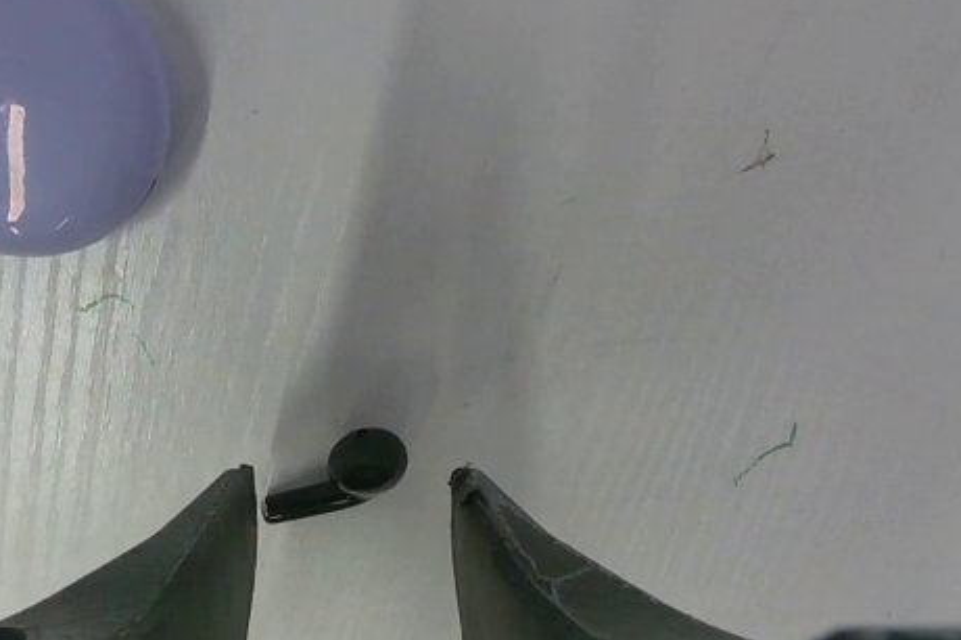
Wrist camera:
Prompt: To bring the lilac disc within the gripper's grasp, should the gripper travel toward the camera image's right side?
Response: no

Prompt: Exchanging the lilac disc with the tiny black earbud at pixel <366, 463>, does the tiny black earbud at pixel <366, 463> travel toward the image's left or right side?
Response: left

